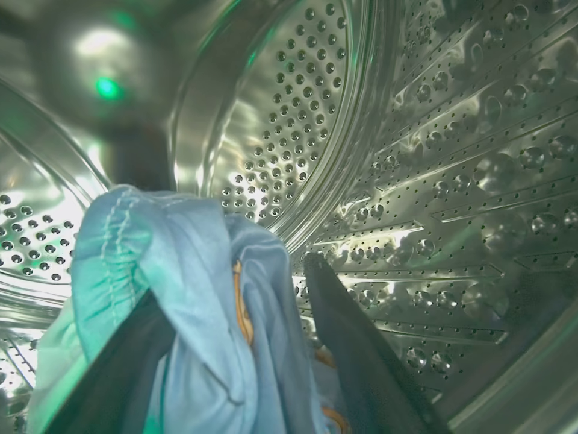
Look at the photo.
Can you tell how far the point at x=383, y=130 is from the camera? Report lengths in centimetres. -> 29.7 centimetres.
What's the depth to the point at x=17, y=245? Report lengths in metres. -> 0.253 metres.
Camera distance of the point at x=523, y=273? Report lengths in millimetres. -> 188 millimetres.
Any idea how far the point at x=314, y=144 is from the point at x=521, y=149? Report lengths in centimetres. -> 17.1 centimetres.
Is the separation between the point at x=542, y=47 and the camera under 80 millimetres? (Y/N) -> N.
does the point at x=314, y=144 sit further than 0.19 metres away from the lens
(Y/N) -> Y.
